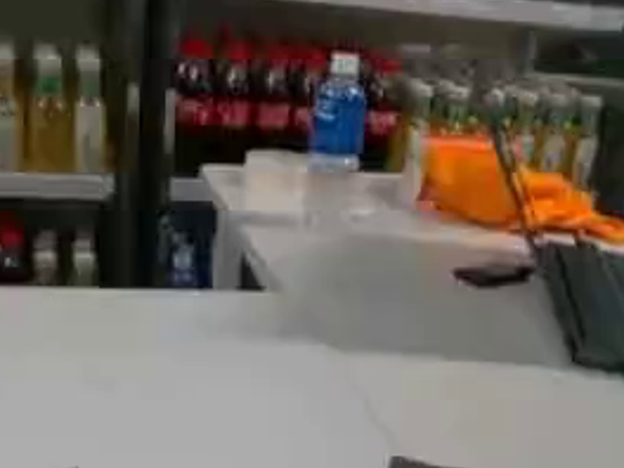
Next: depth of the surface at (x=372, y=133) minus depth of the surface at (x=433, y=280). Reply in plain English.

The depth gap between the surface at (x=433, y=280) and the farther surface at (x=372, y=133) is 0.695 m.

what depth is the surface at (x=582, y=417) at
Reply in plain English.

The z-distance from the camera to the surface at (x=582, y=417) is 0.568 m.

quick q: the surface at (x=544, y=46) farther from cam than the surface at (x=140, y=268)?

Yes.

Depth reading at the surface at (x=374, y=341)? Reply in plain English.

From the viewpoint of this photo, the surface at (x=374, y=341) is 0.657 m away.

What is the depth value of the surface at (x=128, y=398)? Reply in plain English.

The surface at (x=128, y=398) is at a depth of 0.501 m.

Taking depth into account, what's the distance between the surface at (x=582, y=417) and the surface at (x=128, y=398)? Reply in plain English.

As the crow flies, the surface at (x=582, y=417) to the surface at (x=128, y=398) is 0.320 m.

